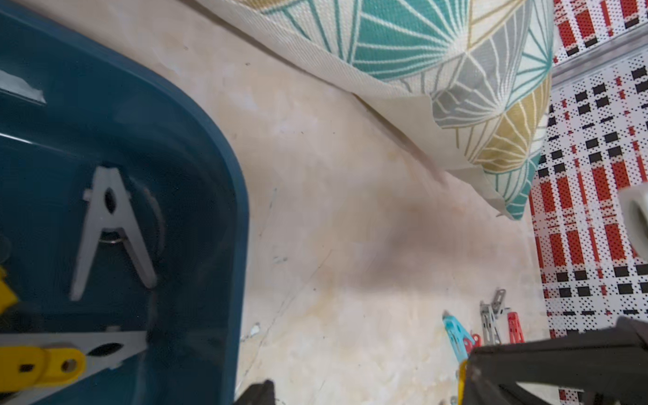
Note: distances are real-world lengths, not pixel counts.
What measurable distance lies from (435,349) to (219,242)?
263 millimetres

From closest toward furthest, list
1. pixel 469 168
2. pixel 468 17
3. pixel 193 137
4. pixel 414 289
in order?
pixel 193 137, pixel 468 17, pixel 469 168, pixel 414 289

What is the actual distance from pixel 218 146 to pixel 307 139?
0.422ft

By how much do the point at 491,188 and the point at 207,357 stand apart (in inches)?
11.07

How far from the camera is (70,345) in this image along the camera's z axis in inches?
5.40

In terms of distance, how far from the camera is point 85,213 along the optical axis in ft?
0.519

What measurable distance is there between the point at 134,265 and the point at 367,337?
173 millimetres

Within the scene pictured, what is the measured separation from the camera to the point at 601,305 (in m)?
0.542

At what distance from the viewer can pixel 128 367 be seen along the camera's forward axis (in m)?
0.154

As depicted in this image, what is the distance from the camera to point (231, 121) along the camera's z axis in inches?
8.78

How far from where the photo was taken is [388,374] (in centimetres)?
25.9

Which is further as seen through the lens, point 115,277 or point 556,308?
point 556,308

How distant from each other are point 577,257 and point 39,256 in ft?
2.593

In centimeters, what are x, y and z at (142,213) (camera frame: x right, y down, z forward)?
(-8.9, 0.6, 17.1)

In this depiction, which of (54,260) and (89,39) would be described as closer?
(89,39)

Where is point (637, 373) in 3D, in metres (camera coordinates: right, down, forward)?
(0.123, 0.063, 0.105)

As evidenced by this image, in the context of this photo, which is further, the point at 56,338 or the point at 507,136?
the point at 507,136

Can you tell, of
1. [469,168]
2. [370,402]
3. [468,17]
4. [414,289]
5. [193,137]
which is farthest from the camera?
[414,289]

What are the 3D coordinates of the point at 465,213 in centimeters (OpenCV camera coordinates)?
(20.0, 1.4, 41.8)

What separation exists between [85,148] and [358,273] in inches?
7.41

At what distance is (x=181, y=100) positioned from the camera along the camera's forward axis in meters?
0.134

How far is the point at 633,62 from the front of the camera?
0.579 meters

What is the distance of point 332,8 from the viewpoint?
15.7 centimetres
